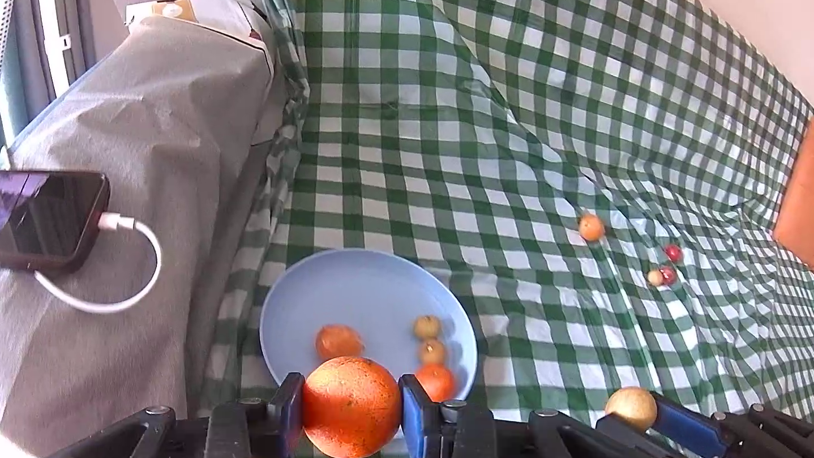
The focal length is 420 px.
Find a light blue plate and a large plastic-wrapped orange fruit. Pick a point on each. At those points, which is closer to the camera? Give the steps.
Light blue plate: pixel (377, 293), depth ≈ 41.8 cm
Large plastic-wrapped orange fruit: pixel (352, 398), depth ≈ 12.4 cm
Comparison: 12.4 < 41.8
Closer: large plastic-wrapped orange fruit
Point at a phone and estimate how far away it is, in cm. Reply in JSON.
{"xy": [37, 219], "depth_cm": 19.7}
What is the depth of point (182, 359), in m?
0.249
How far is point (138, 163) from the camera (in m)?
0.272
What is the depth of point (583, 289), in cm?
49.1
